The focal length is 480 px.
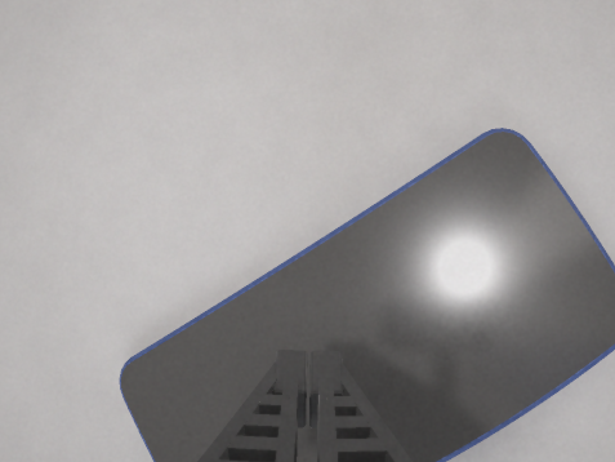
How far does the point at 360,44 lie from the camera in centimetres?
16.1

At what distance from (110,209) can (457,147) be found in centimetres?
13.0

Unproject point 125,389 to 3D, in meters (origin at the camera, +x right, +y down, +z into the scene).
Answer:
(-0.063, 0.055, 0.151)

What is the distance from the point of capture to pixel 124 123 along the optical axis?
7.17 inches

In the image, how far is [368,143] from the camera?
15.4 centimetres

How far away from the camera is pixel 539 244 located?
126mm

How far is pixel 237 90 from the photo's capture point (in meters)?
0.170

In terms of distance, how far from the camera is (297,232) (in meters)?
0.154

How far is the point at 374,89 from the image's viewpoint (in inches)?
6.17

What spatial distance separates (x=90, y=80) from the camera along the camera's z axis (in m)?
0.193

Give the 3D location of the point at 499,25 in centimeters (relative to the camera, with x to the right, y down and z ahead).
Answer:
(6.9, -7.3, 14.9)

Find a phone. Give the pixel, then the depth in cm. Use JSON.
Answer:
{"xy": [406, 316], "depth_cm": 13.2}
